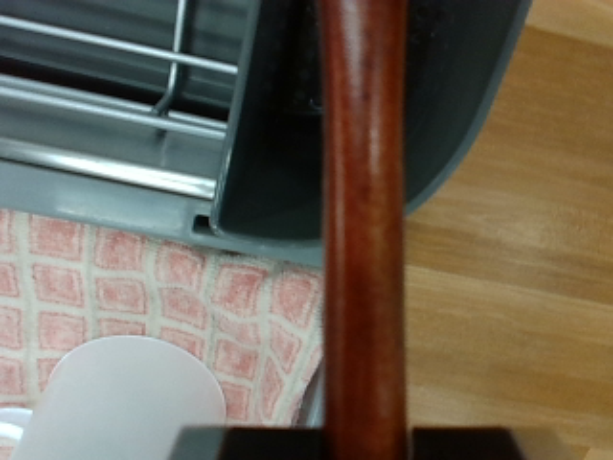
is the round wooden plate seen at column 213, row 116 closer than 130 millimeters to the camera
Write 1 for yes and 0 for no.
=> The camera can't see the round wooden plate from here.
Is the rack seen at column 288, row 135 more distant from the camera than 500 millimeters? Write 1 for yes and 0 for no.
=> 0
